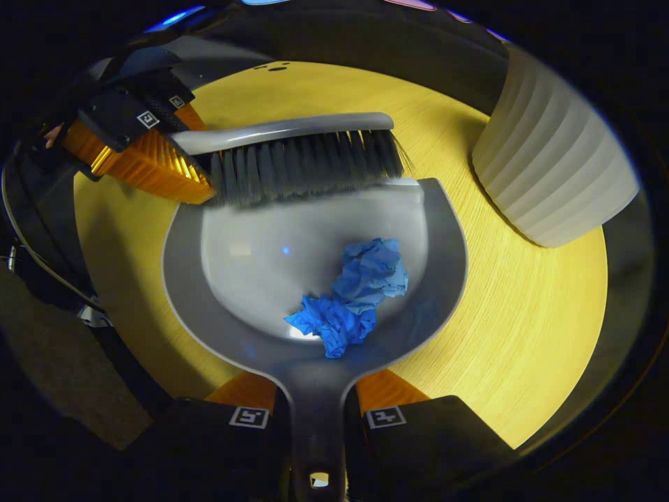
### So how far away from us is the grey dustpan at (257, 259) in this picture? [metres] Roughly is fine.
0.16 metres, roughly.

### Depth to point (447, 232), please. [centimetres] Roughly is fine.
Close to 15 centimetres.

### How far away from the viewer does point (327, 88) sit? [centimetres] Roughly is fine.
I'd estimate 29 centimetres.

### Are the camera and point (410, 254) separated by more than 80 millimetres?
Yes

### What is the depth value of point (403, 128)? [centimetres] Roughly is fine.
Point (403, 128) sits about 24 centimetres away.

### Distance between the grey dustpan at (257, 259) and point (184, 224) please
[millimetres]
About 67 millimetres apart.

